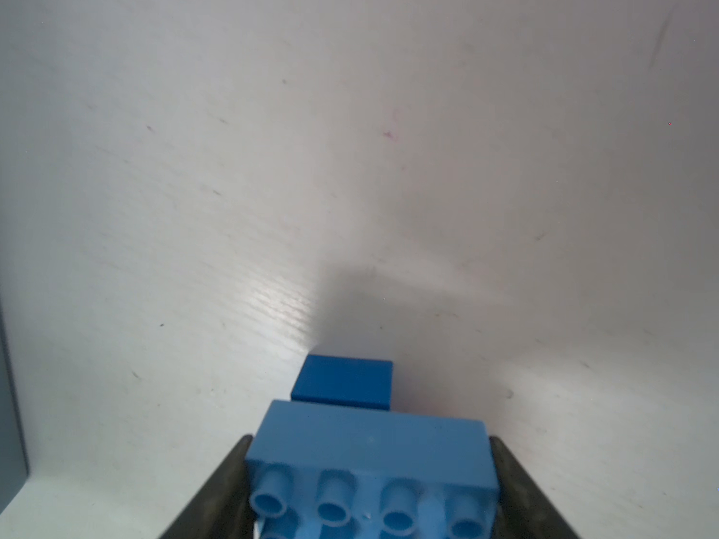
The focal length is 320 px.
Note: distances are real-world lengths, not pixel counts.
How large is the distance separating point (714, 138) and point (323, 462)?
4.77 inches

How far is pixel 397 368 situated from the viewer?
4.58 inches

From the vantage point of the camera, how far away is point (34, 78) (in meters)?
0.092

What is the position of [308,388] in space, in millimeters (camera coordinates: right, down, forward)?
(-16, 35, 104)

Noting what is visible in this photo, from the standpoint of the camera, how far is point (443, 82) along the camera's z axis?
3.16 inches

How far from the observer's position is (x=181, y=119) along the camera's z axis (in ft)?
0.298

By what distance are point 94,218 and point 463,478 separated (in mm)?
129

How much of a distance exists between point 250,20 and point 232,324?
85 mm

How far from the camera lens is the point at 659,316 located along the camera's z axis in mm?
96

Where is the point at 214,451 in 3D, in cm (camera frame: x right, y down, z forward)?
(-6.3, 7.4, 14.4)

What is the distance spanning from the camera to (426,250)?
98 millimetres

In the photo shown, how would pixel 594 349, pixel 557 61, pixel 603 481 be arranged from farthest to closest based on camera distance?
pixel 603 481
pixel 594 349
pixel 557 61

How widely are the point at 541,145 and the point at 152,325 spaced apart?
0.137 meters

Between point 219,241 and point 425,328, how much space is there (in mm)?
72

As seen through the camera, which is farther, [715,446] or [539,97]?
[715,446]

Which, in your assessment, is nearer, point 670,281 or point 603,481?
point 670,281

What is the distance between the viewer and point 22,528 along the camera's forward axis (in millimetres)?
191

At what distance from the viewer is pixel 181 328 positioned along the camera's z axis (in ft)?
0.392

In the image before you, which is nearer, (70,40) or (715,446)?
(70,40)

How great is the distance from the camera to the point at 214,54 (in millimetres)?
84

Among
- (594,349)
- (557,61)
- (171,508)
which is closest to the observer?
(557,61)

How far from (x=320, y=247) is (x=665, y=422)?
0.132 meters

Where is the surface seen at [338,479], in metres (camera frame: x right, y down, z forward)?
(-0.005, 0.047, 0.077)
